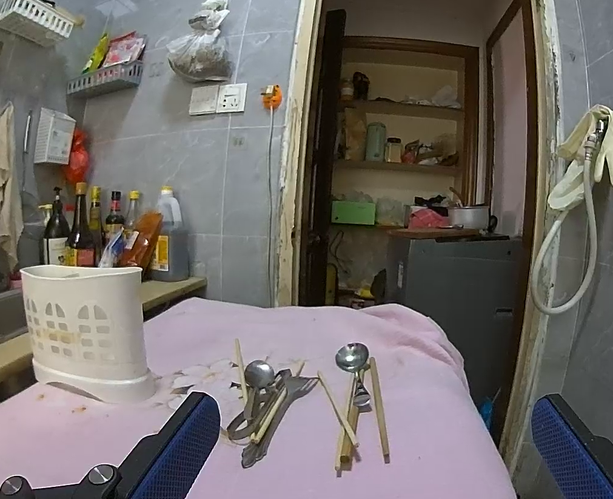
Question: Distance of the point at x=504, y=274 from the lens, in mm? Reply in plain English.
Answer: The depth of the point at x=504, y=274 is 1266 mm.

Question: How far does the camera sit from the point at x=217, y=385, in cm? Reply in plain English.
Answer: Along the camera's viewing axis, the point at x=217, y=385 is 38.1 cm out.

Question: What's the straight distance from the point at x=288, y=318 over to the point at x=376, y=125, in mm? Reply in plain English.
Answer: The point at x=288, y=318 and the point at x=376, y=125 sit about 1887 mm from each other.

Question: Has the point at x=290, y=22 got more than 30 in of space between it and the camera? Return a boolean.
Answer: True

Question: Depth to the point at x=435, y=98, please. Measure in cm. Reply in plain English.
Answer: The z-distance from the camera to the point at x=435, y=98 is 210.7 cm.

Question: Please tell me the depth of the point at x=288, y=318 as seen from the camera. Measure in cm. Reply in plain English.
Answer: Along the camera's viewing axis, the point at x=288, y=318 is 62.7 cm out.

